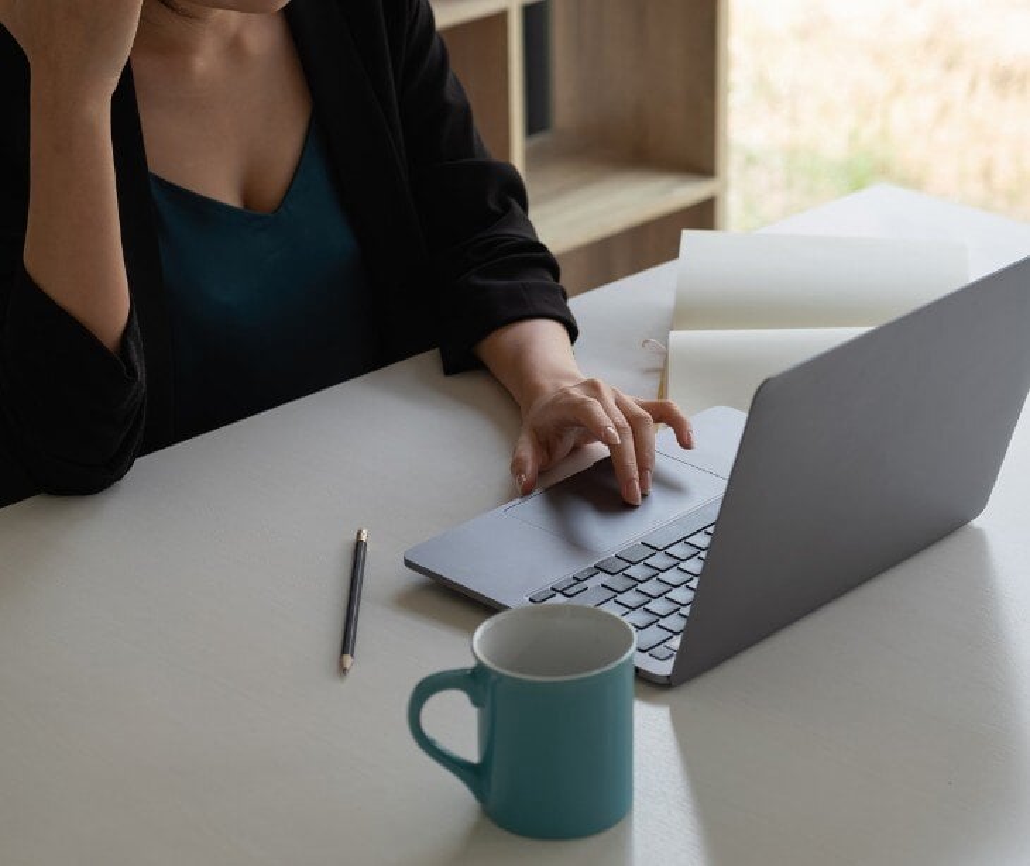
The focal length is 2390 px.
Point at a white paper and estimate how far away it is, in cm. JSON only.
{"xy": [809, 279], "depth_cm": 181.1}
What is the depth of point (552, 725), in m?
1.249
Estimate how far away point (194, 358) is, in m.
1.891
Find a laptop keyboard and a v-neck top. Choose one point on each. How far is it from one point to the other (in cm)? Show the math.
Laptop keyboard: pixel (644, 584), depth ~ 146.2 cm
V-neck top: pixel (263, 296), depth ~ 190.9 cm
Difference across the image ~ 34.6 cm
Depth difference = 190.9 - 146.2 = 44.7 cm
Distance = sqrt(difference across the image**2 + depth difference**2) = sqrt(34.6**2 + 44.7**2) = 56.5 cm
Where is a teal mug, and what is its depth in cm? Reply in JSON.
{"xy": [546, 720], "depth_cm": 124.8}
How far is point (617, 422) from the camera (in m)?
1.598
